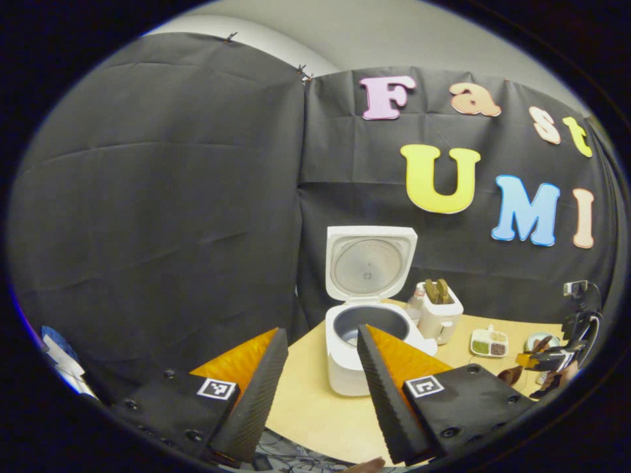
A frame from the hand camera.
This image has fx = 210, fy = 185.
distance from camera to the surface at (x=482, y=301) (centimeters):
72.5
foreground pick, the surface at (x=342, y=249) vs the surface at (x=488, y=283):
surface at (x=342, y=249)
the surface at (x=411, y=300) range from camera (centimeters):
60.3
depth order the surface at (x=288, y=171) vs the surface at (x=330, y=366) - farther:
surface at (x=288, y=171)
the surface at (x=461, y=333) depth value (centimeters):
58.4
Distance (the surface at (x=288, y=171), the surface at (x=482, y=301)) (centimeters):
123.3
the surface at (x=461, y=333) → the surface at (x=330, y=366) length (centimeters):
57.5
